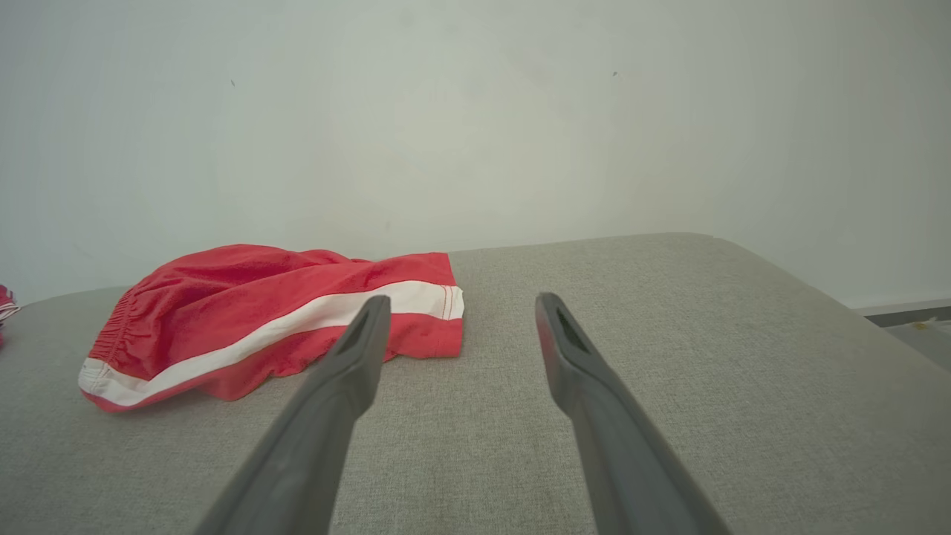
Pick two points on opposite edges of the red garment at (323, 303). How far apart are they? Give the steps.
True size ≈ 28.1 cm
Opposite edges: (91, 350), (453, 278)
Apparent size = √((453 − 91)² + (350 − 278)²) = 369 px
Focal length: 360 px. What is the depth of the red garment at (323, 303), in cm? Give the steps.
Distance from the camera = focal length × true size ÷ apparent size = 360 × 28.1 ÷ 369 = 27.4 cm
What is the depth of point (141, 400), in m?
0.247
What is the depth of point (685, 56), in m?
0.523
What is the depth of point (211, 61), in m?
0.519
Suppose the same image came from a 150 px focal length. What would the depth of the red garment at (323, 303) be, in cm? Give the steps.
Distance from the camera = focal length × true size ÷ apparent size = 150 × 28.1 ÷ 369 = 11.4 cm
